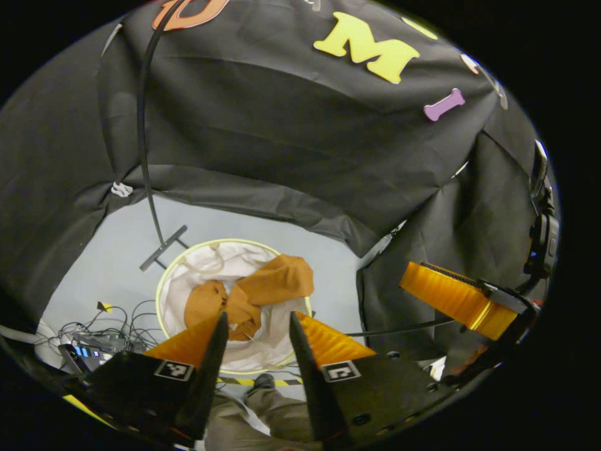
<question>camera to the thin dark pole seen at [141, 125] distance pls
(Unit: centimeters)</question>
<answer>about 26.9 cm</answer>
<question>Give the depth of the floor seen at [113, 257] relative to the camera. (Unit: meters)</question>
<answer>about 0.630 m</answer>
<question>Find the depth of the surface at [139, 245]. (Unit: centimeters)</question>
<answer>about 73.5 cm</answer>
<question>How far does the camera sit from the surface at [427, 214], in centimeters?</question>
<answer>about 81.2 cm</answer>
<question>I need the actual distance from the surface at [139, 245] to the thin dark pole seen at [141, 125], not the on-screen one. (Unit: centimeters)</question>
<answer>about 74.2 cm</answer>
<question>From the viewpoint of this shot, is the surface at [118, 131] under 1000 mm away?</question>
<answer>yes</answer>
